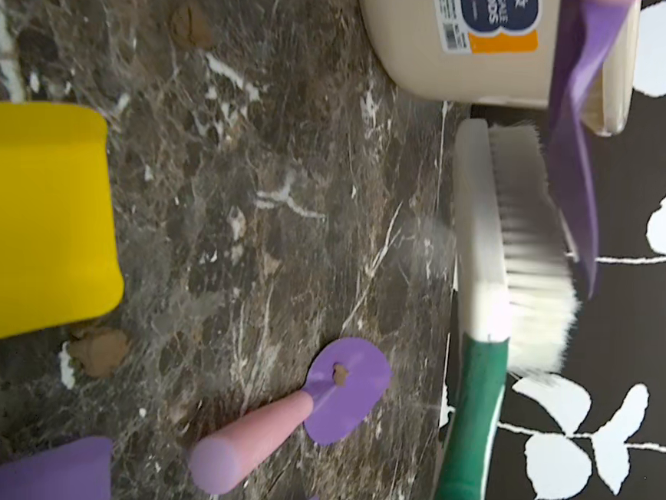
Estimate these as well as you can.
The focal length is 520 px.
The difference in camera distance, the spot at (609, 344) minus the spot at (239, 356), is 24.0 cm.
The distance from the camera to the spot at (249, 5) is 28.4 cm.
Comparing the spot at (175, 137) and the spot at (274, 321), the smaller distance from the camera belongs to the spot at (175, 137).
The distance from the spot at (274, 321) to the spot at (239, 356) is 3.1 cm.
From the viewpoint of this photo, the spot at (130, 116) is 23.4 cm away.
The camera is separated from the spot at (123, 429) by 24.7 cm.
The 3D distance between the spot at (175, 137) and the spot at (123, 429) comes to 12.2 cm.
